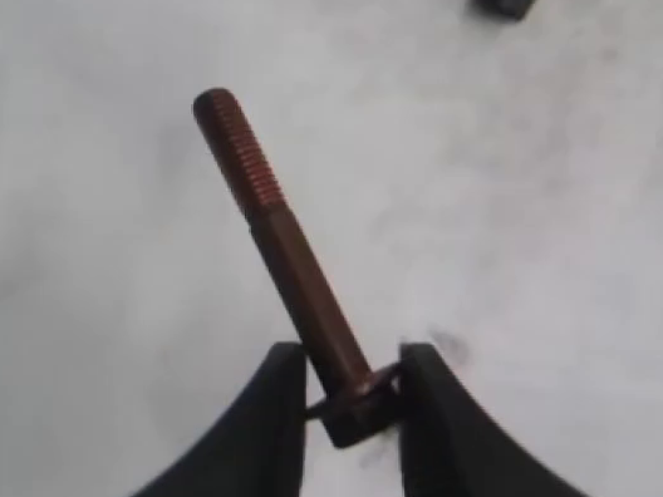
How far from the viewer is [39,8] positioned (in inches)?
6.87

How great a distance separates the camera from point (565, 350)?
30.9cm

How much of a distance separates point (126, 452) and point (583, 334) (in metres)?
0.22

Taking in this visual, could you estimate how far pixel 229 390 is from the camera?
0.25 metres

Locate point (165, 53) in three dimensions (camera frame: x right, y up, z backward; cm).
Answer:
(-5.1, 6.0, -19.0)

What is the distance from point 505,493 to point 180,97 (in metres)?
0.16

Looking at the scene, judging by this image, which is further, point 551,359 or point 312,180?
point 551,359

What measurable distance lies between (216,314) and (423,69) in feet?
0.39

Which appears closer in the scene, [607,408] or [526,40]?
[526,40]

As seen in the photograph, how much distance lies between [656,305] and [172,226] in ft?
0.82

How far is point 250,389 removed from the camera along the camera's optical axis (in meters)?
0.10

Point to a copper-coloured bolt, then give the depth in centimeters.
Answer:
[281, 246], 11.3 centimeters

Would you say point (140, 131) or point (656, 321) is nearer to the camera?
point (140, 131)

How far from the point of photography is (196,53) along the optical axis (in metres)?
0.19

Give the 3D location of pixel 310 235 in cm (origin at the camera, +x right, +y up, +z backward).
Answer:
(-0.8, 0.5, -23.2)

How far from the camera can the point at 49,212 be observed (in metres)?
0.20

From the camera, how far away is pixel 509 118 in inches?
9.55

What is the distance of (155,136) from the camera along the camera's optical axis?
0.20 metres
